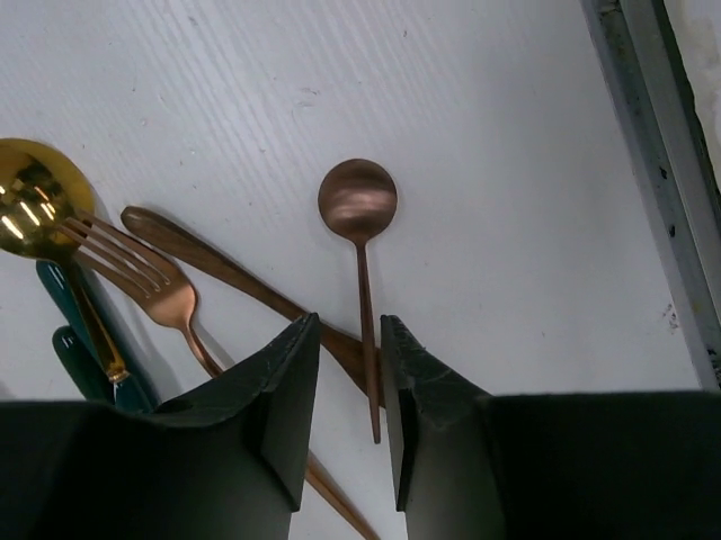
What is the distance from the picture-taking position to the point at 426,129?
160 millimetres

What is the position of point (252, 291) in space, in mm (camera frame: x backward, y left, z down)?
(-182, 46, 6)

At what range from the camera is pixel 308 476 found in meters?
0.217

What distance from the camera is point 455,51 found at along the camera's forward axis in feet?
0.495

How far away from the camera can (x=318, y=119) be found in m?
0.161

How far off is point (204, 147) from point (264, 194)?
0.028m

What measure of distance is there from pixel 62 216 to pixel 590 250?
207mm

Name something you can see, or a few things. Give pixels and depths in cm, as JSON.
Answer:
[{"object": "white table", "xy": [486, 113], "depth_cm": 15.7}, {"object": "copper spoon", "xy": [358, 200], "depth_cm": 16.2}]

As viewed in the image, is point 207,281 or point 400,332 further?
point 207,281

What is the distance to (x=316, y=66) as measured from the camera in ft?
0.509

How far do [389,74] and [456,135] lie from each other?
0.106 ft

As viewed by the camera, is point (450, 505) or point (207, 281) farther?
point (207, 281)

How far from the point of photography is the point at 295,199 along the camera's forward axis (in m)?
0.172

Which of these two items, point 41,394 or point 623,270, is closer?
point 623,270

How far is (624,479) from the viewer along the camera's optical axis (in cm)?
2.9

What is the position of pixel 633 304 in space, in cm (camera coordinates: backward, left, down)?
(-17.9, -11.1, 1.1)

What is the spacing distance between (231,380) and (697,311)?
7.37 inches

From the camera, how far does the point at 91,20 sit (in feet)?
0.505
